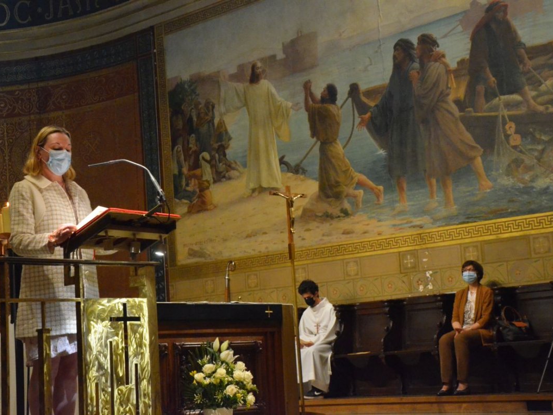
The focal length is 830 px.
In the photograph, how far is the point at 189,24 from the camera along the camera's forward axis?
11.4 meters

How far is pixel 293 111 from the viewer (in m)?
10.2

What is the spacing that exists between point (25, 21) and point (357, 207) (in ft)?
20.2

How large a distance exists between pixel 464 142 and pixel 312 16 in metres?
2.66

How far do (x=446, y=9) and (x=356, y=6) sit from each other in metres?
1.20

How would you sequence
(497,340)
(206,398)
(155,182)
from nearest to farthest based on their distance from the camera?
(155,182) < (206,398) < (497,340)

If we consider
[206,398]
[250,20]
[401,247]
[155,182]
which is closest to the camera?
[155,182]

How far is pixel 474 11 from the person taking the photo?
882 centimetres

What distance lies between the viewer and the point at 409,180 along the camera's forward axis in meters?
9.18

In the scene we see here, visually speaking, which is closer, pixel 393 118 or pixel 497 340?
pixel 497 340

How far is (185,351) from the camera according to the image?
16.9 feet

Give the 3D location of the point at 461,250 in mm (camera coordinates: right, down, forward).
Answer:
(1929, 450, 8642)

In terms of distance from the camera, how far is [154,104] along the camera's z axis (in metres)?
11.5

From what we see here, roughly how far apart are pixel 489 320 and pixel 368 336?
69.4 inches

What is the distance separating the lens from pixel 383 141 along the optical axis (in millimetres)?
9410

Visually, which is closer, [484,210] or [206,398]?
[206,398]

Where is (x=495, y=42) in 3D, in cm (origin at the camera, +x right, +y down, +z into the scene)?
(227, -171, 861)

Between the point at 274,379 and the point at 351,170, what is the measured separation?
14.7 feet

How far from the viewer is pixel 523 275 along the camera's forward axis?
819 centimetres

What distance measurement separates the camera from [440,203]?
8891 millimetres

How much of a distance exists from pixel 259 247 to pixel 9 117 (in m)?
4.54

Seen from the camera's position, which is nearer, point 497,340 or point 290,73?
point 497,340

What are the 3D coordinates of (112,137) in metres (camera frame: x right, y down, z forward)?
(-2.32, -1.00, 11.73)
